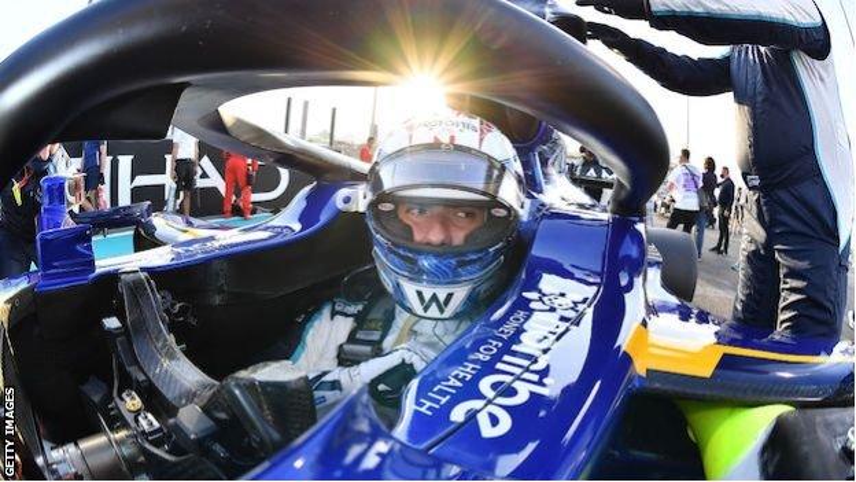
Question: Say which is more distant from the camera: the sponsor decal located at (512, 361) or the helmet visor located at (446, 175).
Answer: helmet visor

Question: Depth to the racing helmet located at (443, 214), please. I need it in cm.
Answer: 147.1

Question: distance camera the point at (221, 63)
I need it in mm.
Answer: 870

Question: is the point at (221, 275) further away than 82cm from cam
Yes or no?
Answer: yes

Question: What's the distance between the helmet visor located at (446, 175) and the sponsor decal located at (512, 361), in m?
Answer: 0.323

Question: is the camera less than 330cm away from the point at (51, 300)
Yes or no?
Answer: yes

